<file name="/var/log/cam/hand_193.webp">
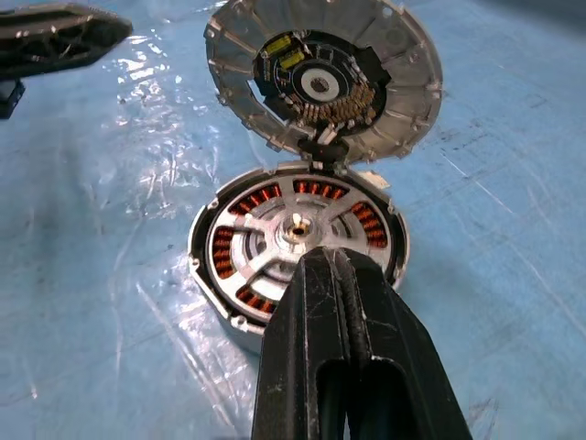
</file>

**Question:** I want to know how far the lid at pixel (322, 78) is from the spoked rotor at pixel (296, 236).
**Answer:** 65 mm.

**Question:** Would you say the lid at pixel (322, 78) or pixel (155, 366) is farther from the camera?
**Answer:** Pixel (155, 366).

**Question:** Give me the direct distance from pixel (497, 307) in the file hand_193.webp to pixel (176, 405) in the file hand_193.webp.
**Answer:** 149 mm.

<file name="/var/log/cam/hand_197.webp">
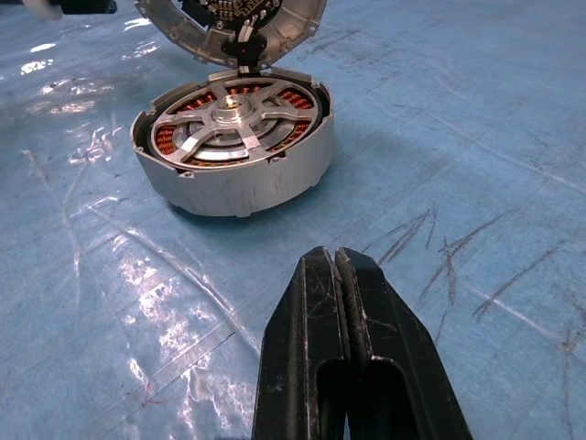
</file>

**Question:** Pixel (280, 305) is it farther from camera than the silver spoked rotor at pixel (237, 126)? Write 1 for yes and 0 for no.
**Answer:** 0

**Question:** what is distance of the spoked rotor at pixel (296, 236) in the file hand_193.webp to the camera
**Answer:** 156 mm.

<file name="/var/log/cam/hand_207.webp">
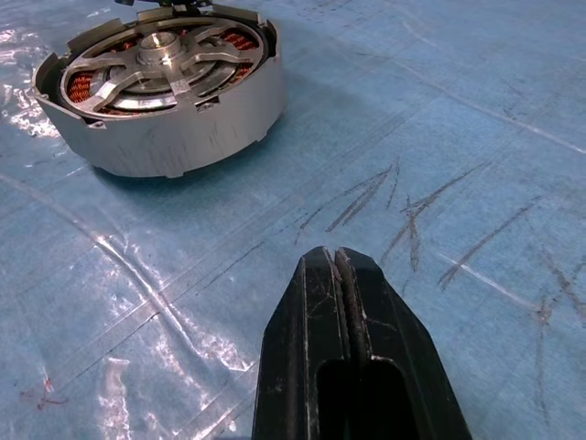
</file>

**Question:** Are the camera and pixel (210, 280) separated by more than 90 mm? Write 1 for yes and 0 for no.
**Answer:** 1

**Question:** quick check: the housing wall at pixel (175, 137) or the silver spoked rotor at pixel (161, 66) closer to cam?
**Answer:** The housing wall.

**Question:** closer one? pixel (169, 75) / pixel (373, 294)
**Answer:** Pixel (373, 294).

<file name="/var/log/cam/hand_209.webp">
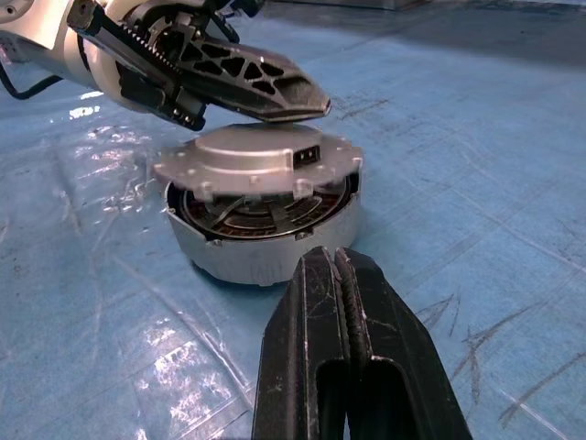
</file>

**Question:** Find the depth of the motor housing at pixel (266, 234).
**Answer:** 144 mm.

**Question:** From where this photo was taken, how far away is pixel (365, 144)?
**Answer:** 265 mm.

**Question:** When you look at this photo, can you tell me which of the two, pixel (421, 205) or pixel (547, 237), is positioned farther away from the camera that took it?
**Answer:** Pixel (421, 205).

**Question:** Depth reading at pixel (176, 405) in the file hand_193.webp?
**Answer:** 150 mm.

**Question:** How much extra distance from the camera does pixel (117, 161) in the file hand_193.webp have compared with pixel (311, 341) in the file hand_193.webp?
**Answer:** 196 mm.

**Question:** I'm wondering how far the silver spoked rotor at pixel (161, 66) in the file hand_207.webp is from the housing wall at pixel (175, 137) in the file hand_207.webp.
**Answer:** 42 mm.

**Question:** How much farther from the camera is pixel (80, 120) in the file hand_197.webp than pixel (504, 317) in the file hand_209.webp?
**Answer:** 124 mm.

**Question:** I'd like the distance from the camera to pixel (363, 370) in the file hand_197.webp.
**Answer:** 62 mm.

